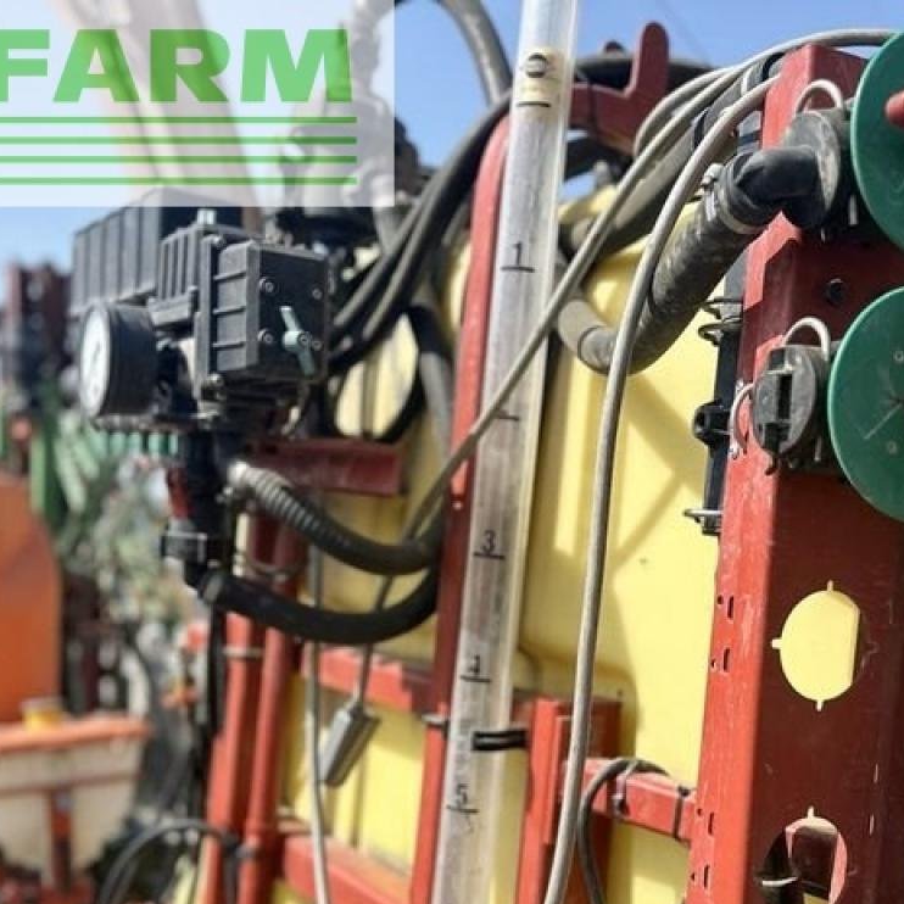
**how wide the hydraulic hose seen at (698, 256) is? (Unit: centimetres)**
Probably around 4.2 cm.

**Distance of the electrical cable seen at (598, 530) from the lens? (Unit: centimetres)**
It's about 120.4 cm away.

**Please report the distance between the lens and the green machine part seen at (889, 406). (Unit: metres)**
About 1.010 m from the camera.

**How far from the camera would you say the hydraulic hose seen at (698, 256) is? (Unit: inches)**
Roughly 43.3 in from the viewpoint.

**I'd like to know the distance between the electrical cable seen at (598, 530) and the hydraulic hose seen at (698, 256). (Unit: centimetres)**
22.2 cm or so.

